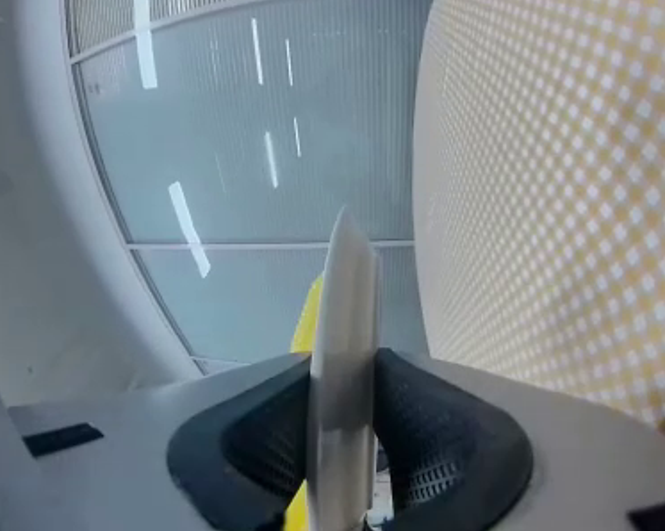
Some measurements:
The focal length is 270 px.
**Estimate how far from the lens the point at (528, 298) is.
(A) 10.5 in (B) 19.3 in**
(A) 10.5 in

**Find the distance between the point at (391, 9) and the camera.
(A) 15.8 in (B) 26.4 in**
(B) 26.4 in

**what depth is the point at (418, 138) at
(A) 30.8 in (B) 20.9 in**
(A) 30.8 in

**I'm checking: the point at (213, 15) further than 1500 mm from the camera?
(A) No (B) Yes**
(A) No

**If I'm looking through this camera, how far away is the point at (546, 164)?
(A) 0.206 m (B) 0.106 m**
(A) 0.206 m

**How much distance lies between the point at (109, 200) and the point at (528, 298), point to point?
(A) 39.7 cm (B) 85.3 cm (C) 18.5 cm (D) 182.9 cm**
(D) 182.9 cm

